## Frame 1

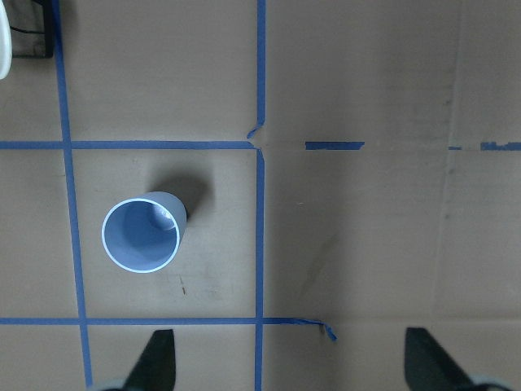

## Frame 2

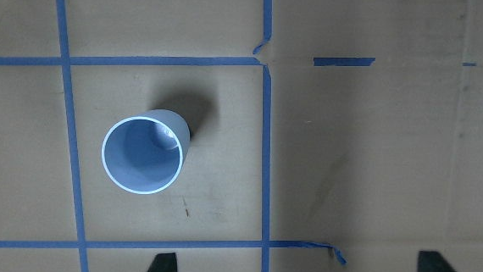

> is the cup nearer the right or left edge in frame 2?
left
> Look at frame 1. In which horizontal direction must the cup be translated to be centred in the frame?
right
